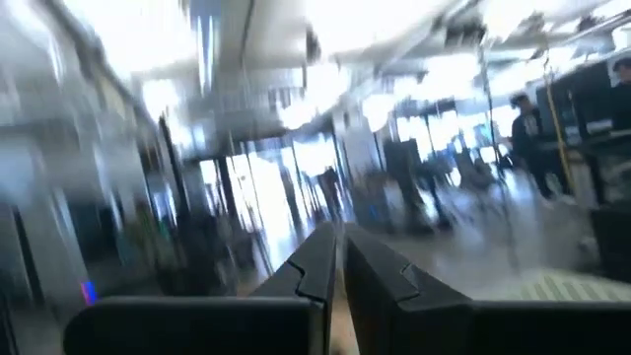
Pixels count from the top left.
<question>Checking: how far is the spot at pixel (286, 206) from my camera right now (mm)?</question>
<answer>Approximately 3488 millimetres.</answer>
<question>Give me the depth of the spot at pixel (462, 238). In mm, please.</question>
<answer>Approximately 3344 millimetres.</answer>
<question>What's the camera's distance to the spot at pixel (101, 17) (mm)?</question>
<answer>Approximately 2578 millimetres.</answer>
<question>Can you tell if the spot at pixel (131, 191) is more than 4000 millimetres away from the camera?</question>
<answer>No.</answer>
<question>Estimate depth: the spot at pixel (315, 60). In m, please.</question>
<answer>Approximately 3.395 metres.</answer>
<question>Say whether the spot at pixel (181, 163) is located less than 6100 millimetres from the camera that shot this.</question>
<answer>Yes.</answer>
